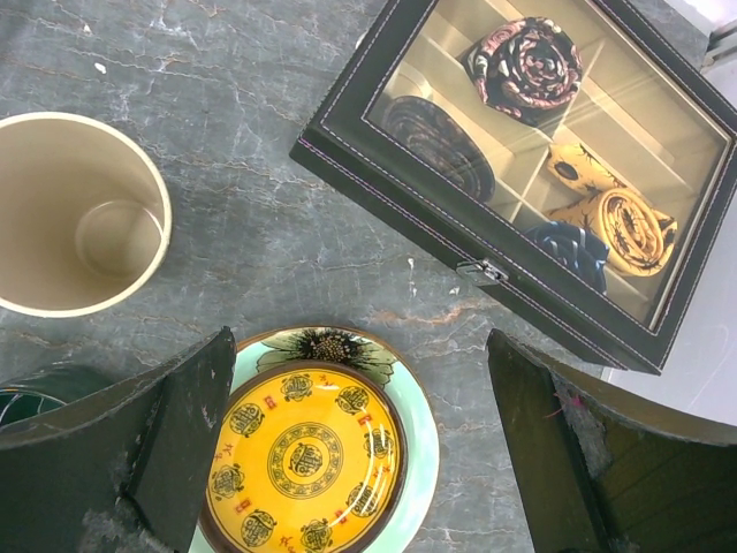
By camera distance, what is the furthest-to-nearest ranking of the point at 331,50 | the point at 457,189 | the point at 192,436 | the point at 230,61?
the point at 331,50, the point at 230,61, the point at 457,189, the point at 192,436

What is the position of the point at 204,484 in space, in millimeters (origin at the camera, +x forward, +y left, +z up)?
(121, 44, -56)

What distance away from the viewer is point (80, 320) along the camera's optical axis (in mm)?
302

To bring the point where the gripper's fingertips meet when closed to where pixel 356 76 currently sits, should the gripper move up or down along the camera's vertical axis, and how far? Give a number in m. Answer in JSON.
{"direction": "up", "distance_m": 0.148}

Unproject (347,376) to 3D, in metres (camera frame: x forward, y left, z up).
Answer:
(0.323, 0.014, -0.071)

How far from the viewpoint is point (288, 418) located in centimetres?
32.0

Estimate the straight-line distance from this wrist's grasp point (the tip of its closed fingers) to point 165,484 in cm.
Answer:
7.1

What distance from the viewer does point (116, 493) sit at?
0.079 m

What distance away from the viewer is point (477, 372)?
397 mm

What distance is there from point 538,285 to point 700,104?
23.3 centimetres

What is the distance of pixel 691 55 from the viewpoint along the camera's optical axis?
492 mm

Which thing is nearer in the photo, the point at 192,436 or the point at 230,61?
the point at 192,436

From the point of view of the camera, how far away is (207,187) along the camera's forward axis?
329mm

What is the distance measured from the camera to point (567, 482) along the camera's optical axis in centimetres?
9.2

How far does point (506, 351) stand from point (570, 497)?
0.046 metres

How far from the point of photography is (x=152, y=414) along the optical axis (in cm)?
9.2

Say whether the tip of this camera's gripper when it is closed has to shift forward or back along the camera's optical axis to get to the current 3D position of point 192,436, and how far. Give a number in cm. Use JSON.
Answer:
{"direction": "back", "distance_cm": 3.6}

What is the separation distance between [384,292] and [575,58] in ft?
0.776

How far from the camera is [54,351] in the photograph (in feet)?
0.975

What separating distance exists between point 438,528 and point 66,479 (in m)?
0.384

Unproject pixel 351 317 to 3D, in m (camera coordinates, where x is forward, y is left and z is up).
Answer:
(0.362, 0.012, -0.032)

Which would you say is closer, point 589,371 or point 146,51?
point 146,51

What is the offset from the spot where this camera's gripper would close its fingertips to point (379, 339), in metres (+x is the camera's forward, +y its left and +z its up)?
(0.188, -0.012, -0.025)

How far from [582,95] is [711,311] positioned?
0.247 m

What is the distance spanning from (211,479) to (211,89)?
27.6cm

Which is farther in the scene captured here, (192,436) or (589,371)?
(589,371)

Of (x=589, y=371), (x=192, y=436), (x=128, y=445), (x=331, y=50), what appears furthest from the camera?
(x=589, y=371)
